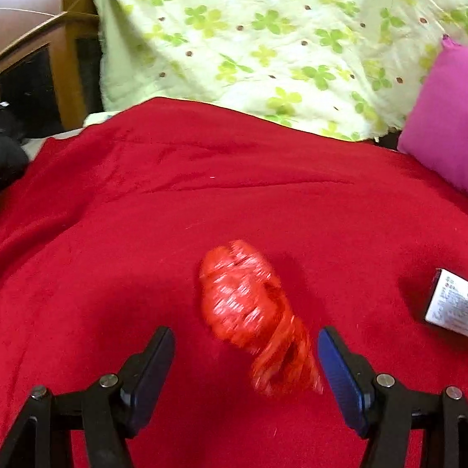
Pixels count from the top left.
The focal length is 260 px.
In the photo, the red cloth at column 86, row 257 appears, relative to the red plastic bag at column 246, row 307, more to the left.
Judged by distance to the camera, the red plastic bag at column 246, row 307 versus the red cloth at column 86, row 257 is closer.
